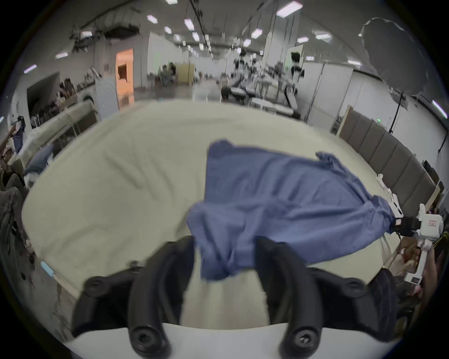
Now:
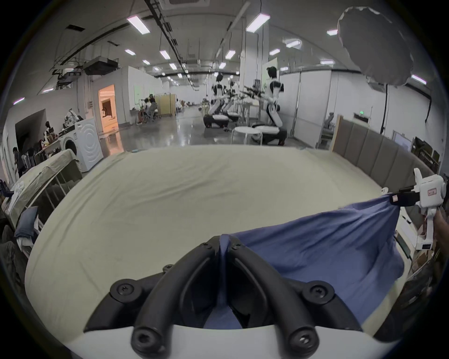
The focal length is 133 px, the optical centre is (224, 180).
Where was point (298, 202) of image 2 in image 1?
[298, 147]
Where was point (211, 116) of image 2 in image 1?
[229, 88]
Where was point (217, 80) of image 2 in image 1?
[240, 55]
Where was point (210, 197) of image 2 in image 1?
[230, 128]
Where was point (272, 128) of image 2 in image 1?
[287, 109]
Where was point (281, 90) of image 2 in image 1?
[301, 75]
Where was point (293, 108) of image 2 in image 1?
[310, 96]
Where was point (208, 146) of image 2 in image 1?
[225, 105]
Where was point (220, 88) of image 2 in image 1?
[242, 64]
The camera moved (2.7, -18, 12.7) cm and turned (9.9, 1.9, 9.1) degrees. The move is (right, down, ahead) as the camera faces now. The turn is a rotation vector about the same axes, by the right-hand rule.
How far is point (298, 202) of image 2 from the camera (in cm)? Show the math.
Match in image 1: (298, 147)
Lens distortion: too large to triangulate
Estimated depth ≈ 41.9 cm
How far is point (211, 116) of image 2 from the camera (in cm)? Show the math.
Match in image 1: (229, 88)
Lens distortion: too large to triangulate
Estimated depth ≈ 341.1 cm
